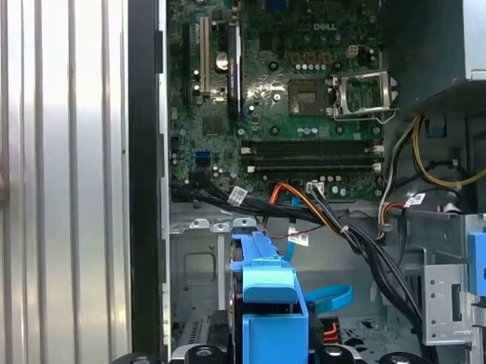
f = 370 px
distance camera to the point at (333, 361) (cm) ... 10.8
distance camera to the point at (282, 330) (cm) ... 11.6
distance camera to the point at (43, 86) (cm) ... 43.4
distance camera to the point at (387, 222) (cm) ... 40.7
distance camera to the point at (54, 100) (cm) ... 43.4
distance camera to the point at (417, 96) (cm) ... 36.4
